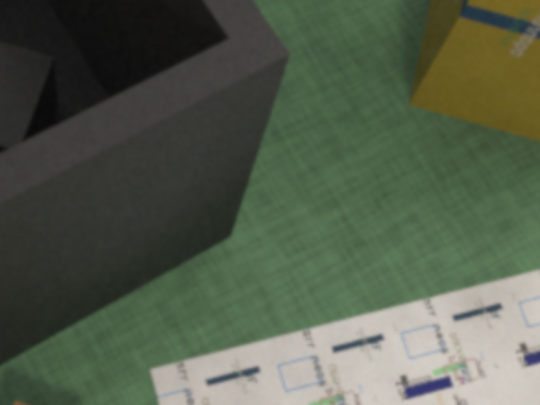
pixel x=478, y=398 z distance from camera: 48.5 centimetres
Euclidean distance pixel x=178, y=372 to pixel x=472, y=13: 19.6 centimetres
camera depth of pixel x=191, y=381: 46.9 centimetres
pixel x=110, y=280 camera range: 44.3 centimetres
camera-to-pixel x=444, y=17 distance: 49.7 centimetres
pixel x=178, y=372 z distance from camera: 47.0 centimetres
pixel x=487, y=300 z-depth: 50.3 centimetres
